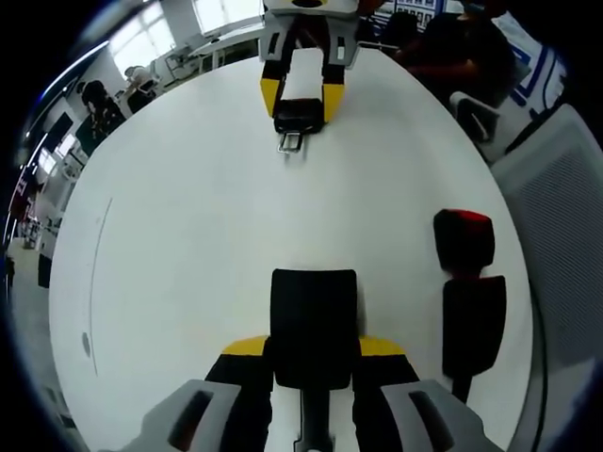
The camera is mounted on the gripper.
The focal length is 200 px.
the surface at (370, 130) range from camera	192 mm.
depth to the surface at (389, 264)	141 mm.
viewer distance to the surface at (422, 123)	196 mm.
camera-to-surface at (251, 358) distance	77 mm.
